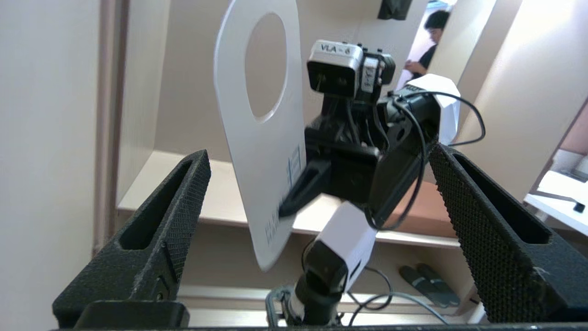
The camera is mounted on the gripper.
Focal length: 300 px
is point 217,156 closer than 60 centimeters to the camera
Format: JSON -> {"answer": false}
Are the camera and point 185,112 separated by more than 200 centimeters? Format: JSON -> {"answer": false}
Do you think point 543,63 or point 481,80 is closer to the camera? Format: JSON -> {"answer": "point 543,63"}
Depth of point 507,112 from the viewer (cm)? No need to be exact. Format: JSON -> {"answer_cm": 109}
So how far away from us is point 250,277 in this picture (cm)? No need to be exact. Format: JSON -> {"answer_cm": 116}
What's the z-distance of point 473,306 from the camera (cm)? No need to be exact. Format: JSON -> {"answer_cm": 116}
